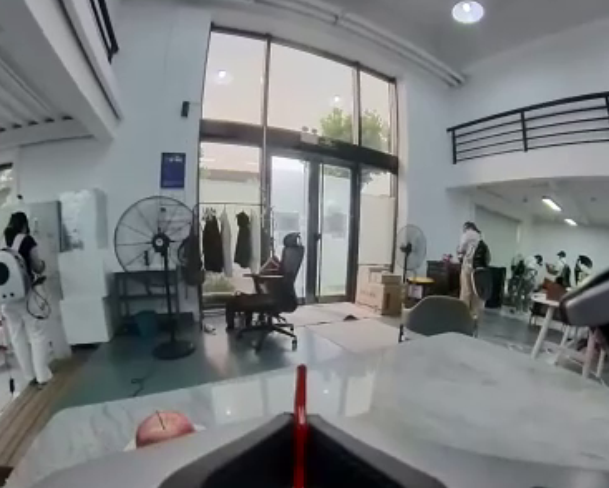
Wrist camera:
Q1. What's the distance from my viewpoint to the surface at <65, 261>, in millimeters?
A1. It's 1971 millimeters away.

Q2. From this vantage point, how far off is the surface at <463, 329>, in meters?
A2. Depth: 1.291 meters.

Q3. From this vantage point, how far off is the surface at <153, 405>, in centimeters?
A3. About 34.8 centimeters.

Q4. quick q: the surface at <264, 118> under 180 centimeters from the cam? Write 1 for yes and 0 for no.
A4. 0

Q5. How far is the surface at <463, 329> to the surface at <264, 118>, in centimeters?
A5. roughly 364.1 centimeters

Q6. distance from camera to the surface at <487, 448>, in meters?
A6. It's roughly 0.254 meters from the lens.

